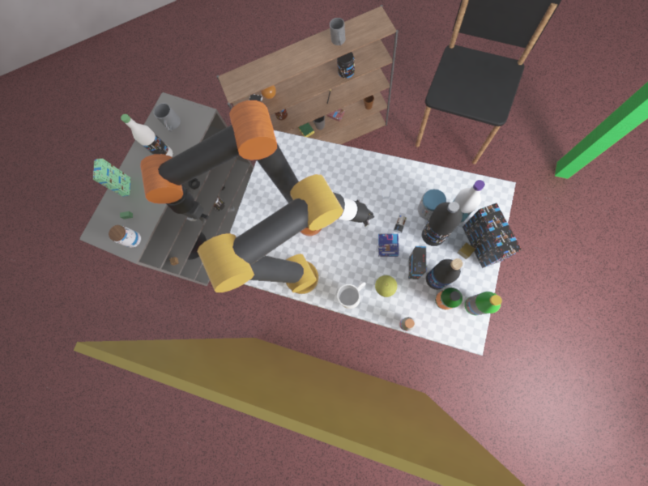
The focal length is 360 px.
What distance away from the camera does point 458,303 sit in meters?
1.157

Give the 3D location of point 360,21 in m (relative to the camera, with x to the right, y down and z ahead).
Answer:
(0.175, -1.074, 1.726)

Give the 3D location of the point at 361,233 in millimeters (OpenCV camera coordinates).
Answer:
(145, -36, 1374)

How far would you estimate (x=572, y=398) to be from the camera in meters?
1.920

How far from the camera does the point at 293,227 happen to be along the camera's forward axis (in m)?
0.840

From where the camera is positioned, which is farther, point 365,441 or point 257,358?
point 257,358

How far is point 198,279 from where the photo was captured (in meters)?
2.295

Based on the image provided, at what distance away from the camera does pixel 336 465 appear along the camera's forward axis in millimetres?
1958

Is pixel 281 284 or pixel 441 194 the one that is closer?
pixel 441 194

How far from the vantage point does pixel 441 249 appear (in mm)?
1327

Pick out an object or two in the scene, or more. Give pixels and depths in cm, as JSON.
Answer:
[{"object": "mug", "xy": [350, 295], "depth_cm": 131.6}, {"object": "bottle", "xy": [444, 273], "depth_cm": 109.1}, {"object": "cube", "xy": [466, 250], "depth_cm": 127.7}, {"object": "box", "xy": [388, 245], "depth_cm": 131.9}]

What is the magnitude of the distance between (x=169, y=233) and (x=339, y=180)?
935 millimetres

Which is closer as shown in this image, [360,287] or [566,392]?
[360,287]

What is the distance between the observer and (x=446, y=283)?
1.142 m

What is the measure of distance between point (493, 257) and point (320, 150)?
0.784 m

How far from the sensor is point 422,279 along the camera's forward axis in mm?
1306

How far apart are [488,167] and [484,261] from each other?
1.283 metres

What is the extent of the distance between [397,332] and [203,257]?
61.26 inches
